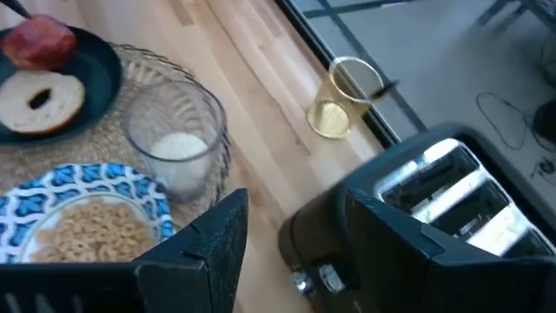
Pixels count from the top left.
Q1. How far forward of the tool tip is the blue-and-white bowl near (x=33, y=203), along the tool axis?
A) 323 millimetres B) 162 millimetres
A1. B

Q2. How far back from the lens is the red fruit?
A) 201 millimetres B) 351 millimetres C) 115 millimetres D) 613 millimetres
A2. B

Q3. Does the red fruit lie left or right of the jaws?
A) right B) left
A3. B

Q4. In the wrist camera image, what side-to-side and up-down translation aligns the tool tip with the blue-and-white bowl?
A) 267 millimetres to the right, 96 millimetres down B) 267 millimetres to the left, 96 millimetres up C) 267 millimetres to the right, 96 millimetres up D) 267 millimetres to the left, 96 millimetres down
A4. D

